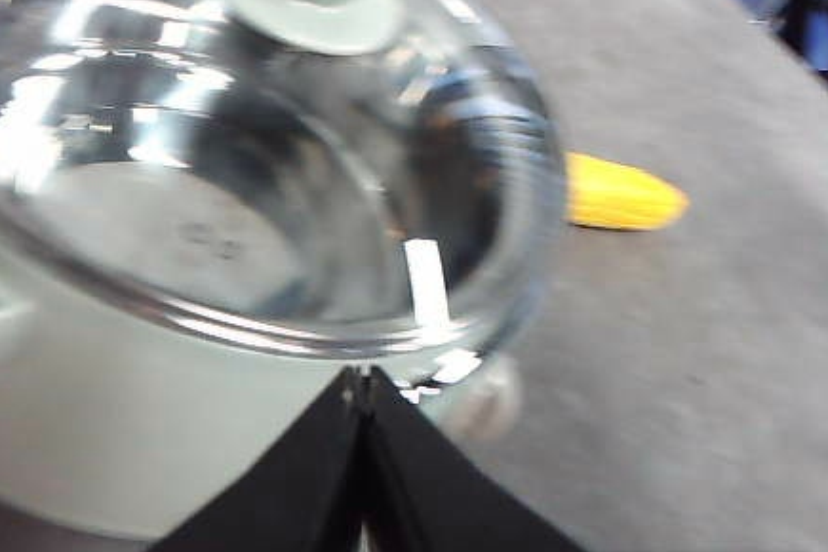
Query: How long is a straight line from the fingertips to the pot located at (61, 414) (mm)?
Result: 130
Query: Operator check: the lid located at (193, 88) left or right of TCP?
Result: left
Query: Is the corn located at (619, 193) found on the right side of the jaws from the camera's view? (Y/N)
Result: Y
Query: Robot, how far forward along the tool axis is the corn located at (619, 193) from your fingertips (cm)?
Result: 39.3
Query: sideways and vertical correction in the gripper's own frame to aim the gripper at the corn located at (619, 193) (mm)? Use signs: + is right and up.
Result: (160, -99)
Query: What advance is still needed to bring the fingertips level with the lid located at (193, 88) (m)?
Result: 0.263
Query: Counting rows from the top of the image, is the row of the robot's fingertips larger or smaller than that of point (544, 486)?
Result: smaller
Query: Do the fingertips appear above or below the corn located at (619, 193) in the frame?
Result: below
